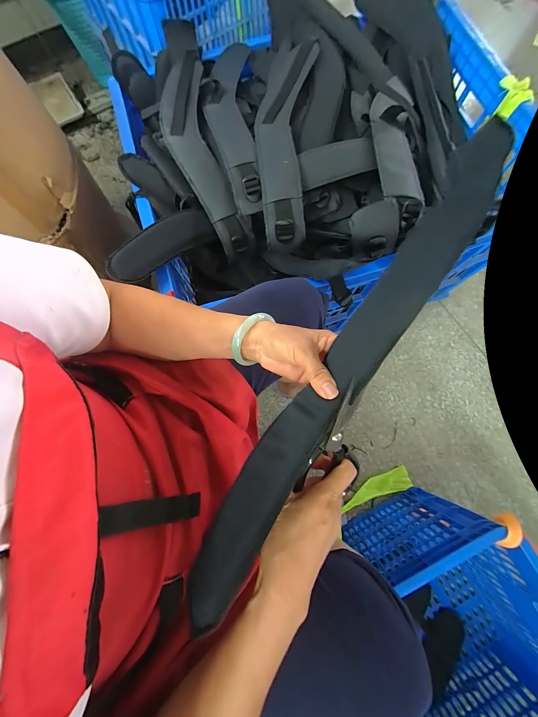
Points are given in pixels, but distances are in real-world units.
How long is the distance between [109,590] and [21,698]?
7.9 cm

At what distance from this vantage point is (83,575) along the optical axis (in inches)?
6.62

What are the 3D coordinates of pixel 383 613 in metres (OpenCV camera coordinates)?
(0.140, 0.312, 0.310)

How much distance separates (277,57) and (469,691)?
145.4cm

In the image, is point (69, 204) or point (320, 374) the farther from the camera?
point (69, 204)

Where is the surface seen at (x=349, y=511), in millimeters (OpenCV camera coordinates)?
(218, 412, 685)

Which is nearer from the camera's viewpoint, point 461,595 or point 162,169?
point 162,169

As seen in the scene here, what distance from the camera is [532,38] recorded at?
110.9cm

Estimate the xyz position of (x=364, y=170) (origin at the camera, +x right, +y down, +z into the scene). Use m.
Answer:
(0.168, -0.332, 0.446)

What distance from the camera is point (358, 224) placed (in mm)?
378

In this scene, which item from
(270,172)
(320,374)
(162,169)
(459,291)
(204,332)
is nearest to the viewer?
(320,374)

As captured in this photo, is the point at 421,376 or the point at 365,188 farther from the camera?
the point at 421,376

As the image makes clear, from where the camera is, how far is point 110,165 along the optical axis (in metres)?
1.029

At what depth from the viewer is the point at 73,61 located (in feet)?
3.770

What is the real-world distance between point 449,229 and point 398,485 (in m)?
0.726

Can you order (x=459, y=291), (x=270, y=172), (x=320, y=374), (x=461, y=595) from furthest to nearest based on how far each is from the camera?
1. (x=459, y=291)
2. (x=461, y=595)
3. (x=270, y=172)
4. (x=320, y=374)

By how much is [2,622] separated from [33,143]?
687mm

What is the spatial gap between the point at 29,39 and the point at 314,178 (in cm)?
158.6

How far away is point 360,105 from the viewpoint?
50.8 cm

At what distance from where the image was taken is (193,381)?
0.352 m

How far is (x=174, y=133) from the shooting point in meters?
0.494

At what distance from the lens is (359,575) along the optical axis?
0.340 m

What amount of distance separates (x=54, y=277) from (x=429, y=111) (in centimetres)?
73.0
